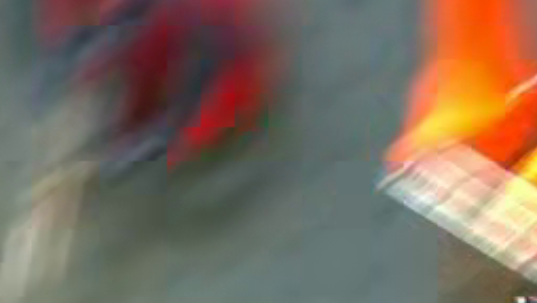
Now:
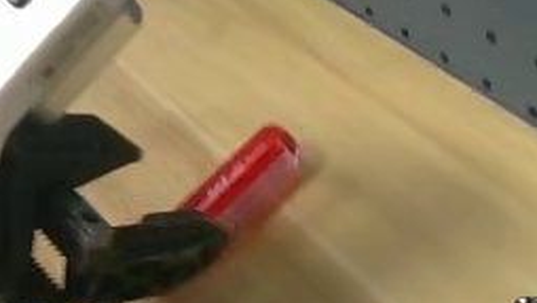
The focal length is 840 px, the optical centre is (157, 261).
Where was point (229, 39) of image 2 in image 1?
out of view
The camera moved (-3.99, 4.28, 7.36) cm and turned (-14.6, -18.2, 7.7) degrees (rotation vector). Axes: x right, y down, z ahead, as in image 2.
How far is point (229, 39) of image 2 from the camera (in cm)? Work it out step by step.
Match in image 1: out of view, so can't triangulate
Estimated depth ≈ 44.5 cm
